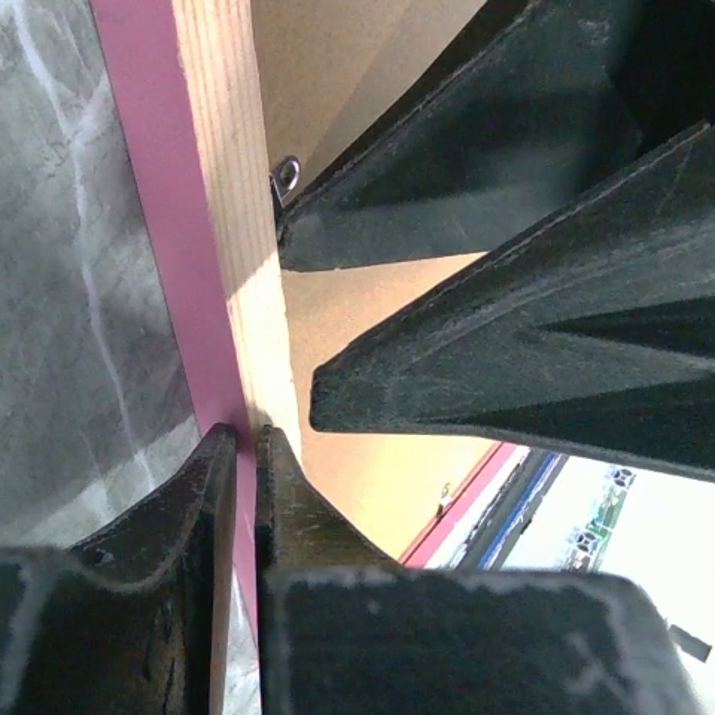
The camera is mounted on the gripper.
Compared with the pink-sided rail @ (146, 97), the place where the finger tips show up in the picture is lower.
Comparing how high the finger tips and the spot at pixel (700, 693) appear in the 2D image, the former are higher.
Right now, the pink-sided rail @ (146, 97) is 77 mm from the gripper tips.
